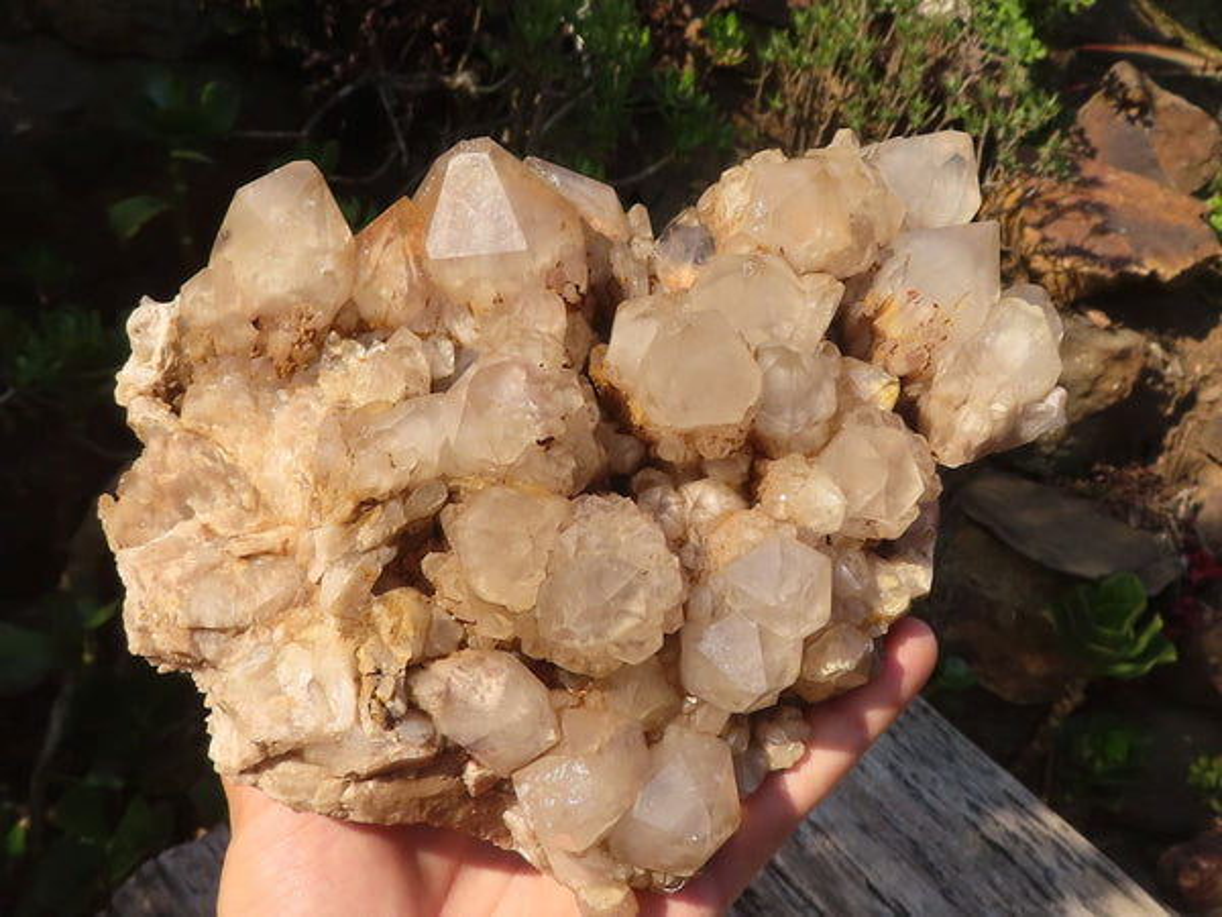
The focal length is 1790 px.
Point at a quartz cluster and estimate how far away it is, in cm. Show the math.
Pixel: (565, 483)
Edge pixels: (125, 614), (1053, 329)
Size in pixels = √((1053 - 125)² + (614 - 329)²) = 971 px
True size ≈ 18.1 cm
Depth = focal length · true size / size in pixels = 1790 · 18.1 / 971 = 33.4 cm
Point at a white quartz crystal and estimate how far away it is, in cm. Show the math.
Pixel: (487, 708)
Edge pixels: (424, 667), (550, 746)
Size in pixels = √((550 - 424)² + (746 - 667)²) = 149 px
True size ≈ 2.7 cm
Depth = focal length · true size / size in pixels = 1790 · 2.7 / 149 = 32.4 cm
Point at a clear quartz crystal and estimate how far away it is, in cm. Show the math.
Pixel: (681, 805)
Edge pixels: (648, 869), (713, 736)
Size in pixels = √((713 - 648)² + (869 - 736)²) = 148 px
True size ≈ 2.7 cm
Depth = focal length · true size / size in pixels = 1790 · 2.7 / 148 = 32.7 cm
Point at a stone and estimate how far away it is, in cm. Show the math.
Pixel: (1068, 530)
Edge pixels: (960, 490), (1180, 573)
Size in pixels = √((1180 - 960)² + (573 - 490)²) = 235 px
True size ≈ 9.8 cm
Depth = focal length · true size / size in pixels = 1790 · 9.8 / 235 = 74.6 cm
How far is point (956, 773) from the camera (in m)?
0.483
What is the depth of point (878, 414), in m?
0.341
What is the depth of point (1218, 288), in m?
0.834
